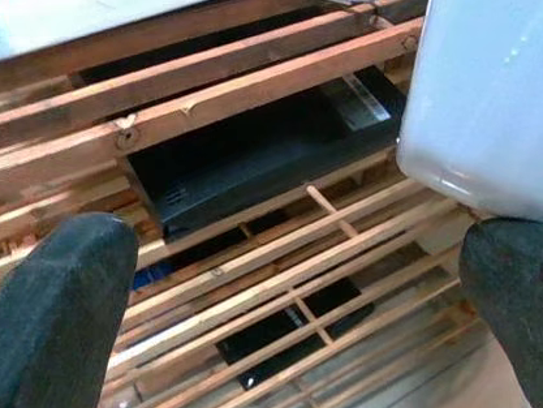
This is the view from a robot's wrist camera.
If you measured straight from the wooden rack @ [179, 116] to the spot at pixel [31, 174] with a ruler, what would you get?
roughly 6.5 centimetres
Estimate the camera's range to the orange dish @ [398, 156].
no orange dish in this image
